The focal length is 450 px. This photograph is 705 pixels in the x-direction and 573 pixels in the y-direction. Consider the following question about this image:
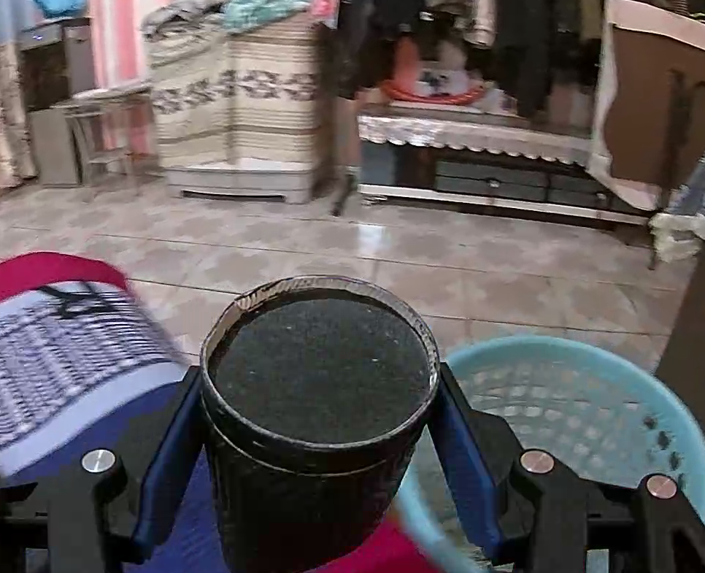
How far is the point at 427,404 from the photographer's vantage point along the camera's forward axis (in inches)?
3.85

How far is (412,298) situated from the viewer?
4.451 ft

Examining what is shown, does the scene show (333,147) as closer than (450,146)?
No

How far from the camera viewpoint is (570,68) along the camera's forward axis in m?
1.64

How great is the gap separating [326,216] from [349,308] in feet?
5.87

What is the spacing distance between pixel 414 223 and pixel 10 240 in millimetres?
1849

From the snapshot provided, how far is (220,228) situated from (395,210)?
752 millimetres

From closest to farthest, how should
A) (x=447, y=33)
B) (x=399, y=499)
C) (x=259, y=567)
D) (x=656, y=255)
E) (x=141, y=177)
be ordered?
(x=259, y=567)
(x=399, y=499)
(x=656, y=255)
(x=447, y=33)
(x=141, y=177)

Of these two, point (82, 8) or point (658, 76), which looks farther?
point (82, 8)

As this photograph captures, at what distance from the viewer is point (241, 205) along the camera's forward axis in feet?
6.48

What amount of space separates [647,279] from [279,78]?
1.68m

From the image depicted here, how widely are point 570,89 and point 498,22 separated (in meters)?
0.70

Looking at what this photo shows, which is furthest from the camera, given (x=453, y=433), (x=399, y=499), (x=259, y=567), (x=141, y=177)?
(x=141, y=177)

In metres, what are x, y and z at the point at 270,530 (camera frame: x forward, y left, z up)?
(0.104, 0.020, -0.064)

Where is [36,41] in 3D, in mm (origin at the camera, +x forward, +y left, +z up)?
(1837, 1798, 1405)

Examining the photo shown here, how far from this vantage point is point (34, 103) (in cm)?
206.5

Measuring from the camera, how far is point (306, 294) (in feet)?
0.40

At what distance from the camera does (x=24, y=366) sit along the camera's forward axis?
11.39 inches

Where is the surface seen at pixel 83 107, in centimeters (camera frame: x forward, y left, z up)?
(202.7, 147.2, 98.0)

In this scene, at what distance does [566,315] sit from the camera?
50.67 inches

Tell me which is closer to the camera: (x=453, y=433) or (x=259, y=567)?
(x=453, y=433)

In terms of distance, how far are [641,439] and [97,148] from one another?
273.8 cm

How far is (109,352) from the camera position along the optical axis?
0.31 meters
